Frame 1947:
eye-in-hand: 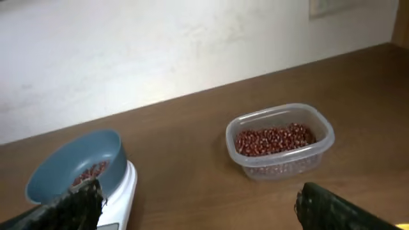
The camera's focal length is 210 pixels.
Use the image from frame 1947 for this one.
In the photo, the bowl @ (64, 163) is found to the left of the gripper.
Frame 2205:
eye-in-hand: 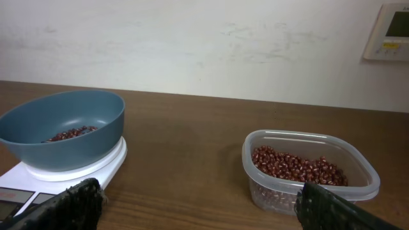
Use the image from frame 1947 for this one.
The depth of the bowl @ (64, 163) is 41.9 cm.
